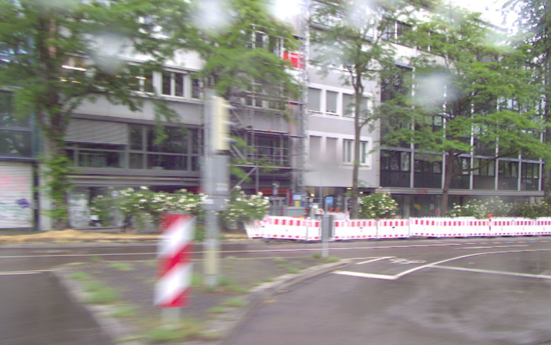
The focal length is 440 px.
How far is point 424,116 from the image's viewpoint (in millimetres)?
26248

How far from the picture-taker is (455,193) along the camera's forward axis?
1621 inches

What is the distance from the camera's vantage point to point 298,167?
27.0 metres

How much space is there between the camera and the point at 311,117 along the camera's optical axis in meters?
30.3

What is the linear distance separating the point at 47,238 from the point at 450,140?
2227 centimetres

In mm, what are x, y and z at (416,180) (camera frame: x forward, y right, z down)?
(37160, 11449, 695)

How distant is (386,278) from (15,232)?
1630 centimetres

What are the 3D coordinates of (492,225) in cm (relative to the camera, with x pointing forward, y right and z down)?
(2859, 1351, 326)

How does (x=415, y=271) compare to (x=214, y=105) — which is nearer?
(x=214, y=105)

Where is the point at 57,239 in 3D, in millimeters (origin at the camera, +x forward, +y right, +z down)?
(15883, -8153, 2387)

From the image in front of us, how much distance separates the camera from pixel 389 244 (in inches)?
951

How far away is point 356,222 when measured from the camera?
22981 millimetres

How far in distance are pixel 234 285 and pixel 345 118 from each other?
86.5 feet

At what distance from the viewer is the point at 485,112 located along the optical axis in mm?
27727

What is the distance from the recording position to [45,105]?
16.7 m

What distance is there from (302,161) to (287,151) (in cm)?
317

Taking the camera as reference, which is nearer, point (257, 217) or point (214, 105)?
point (214, 105)

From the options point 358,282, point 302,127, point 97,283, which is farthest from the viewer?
point 302,127

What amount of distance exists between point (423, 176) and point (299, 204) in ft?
55.6

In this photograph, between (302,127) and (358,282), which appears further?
(302,127)

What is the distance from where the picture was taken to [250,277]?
8.24 metres

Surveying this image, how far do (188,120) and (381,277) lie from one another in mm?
17800

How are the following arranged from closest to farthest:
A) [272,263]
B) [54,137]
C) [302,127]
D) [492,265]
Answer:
[272,263], [492,265], [54,137], [302,127]
